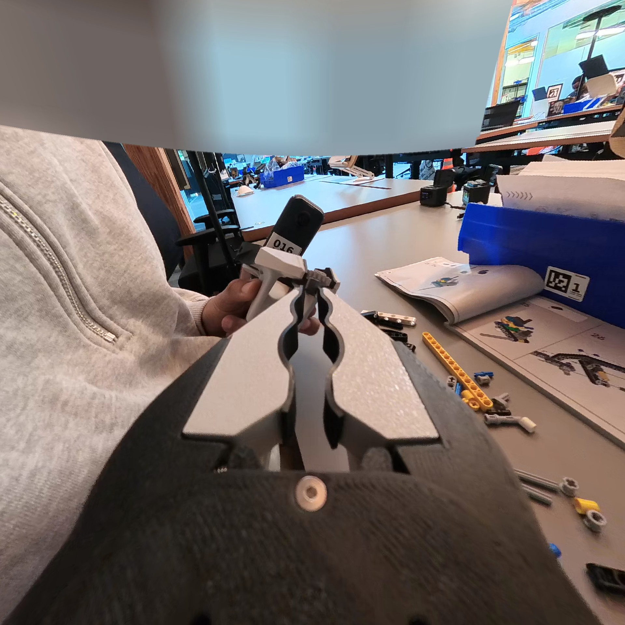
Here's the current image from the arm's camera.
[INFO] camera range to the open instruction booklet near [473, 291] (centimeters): 30.8
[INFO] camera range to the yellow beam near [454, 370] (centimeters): 24.1
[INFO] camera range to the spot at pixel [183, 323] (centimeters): 24.9
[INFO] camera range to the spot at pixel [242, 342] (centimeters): 9.3
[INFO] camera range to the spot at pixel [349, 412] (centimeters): 6.9
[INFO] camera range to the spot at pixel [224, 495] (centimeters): 5.0
